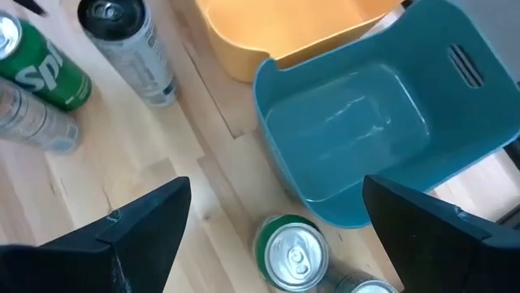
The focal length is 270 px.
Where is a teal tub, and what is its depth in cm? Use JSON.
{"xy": [357, 122], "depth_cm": 38.2}
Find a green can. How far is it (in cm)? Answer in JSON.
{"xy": [294, 252], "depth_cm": 22.2}
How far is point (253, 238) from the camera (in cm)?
33.5
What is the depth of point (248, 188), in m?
0.35
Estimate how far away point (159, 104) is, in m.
0.35
